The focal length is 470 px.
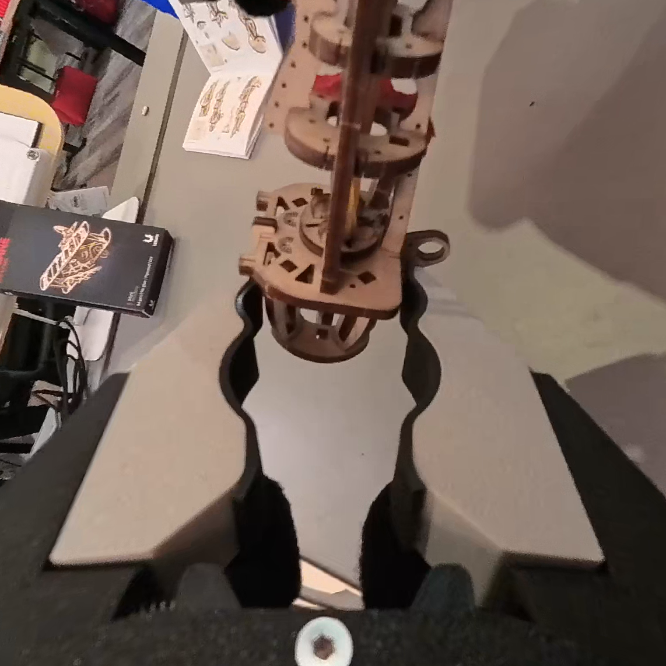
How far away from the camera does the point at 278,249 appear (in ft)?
0.38

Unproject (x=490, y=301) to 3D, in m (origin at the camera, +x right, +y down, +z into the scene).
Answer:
(0.073, -0.016, 0.220)

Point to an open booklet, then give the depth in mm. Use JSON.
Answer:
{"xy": [227, 90], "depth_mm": 478}

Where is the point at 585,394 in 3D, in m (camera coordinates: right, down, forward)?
(0.097, 0.023, 0.183)

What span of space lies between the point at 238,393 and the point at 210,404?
0.052 feet

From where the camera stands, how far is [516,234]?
0.715 ft

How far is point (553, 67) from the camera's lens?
0.22m

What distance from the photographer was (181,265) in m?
0.48

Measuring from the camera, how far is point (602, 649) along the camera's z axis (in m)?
0.05

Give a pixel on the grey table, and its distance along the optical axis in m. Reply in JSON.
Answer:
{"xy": [591, 66], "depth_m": 0.209}

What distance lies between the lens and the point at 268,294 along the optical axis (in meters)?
0.11

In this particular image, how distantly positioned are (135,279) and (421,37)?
45.0 centimetres

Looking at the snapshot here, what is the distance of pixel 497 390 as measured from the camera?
91mm

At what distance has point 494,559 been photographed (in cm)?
6.4

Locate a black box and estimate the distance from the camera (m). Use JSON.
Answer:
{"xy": [69, 254], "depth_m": 0.478}
